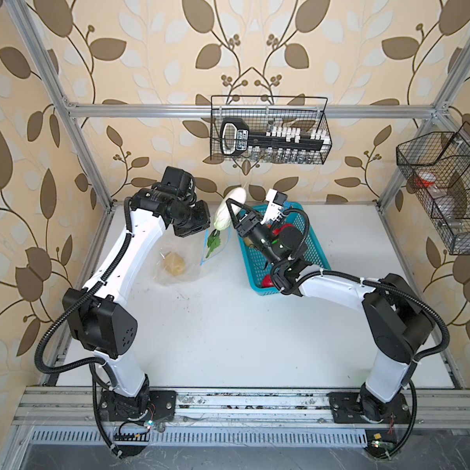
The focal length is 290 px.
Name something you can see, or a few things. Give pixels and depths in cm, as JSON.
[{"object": "aluminium front rail", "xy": [37, 406], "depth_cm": 76.6}, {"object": "black handled tool", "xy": [235, 139], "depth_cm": 85.3}]
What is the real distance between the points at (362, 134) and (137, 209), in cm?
83.8
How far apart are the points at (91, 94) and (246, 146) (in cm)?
52.3
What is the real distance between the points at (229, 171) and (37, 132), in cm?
63.7
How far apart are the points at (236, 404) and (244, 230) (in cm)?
46.4
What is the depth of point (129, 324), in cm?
49.8
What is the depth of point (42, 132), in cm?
84.3
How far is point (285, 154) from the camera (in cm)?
89.0
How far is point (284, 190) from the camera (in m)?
1.204
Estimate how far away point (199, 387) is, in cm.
78.4
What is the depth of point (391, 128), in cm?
99.8
